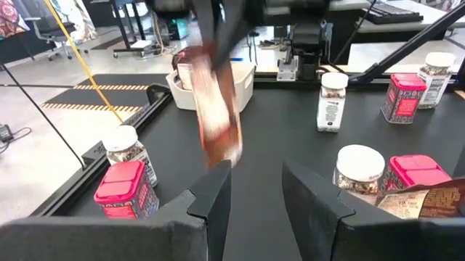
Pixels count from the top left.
(1) Please state where the brown packet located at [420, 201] is relative to the camera as three numbers (x, y, z) in centimeters, using axes x right, y down, z forward.
Solution: (17.3, 6.4, 21.6)
(2) what's the x/y/z offset of the white-lidded jar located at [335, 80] from the fingertips in centimeters? camera axes: x right, y down, z forward
Solution: (17.1, -11.4, 31.1)
